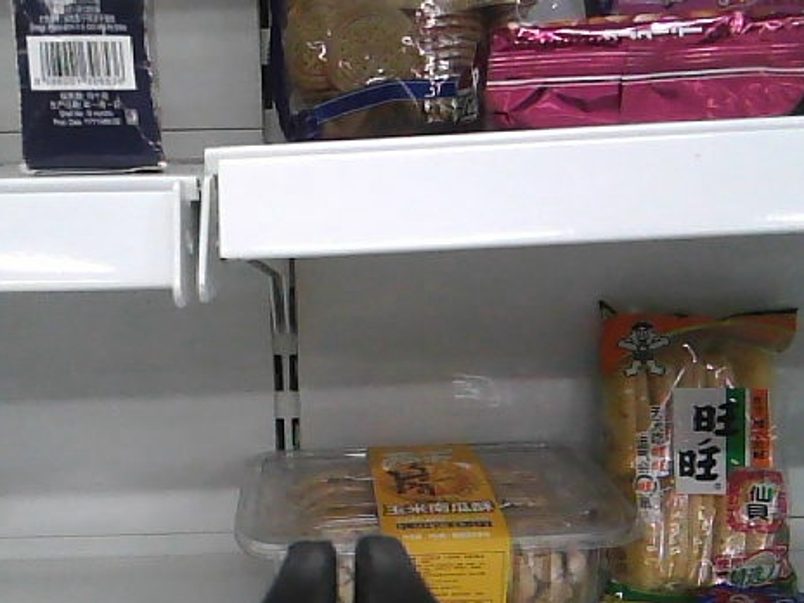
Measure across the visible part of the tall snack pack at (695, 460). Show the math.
True size ~ 18.0 cm
Edge pixels: (695, 593), (697, 316)
Size in pixels = sqrt((697 - 695)**2 + (593 - 316)**2) = 277 px
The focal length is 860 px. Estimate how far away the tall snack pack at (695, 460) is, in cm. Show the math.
Depth = focal length * true size / size in pixels = 860 * 18.0 / 277 = 55.9 cm
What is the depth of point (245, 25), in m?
0.56
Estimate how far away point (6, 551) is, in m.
0.66
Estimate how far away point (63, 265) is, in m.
0.25
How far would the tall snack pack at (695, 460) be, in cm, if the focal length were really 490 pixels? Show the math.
Depth = focal length * true size / size in pixels = 490 * 18.0 / 277 = 31.8 cm
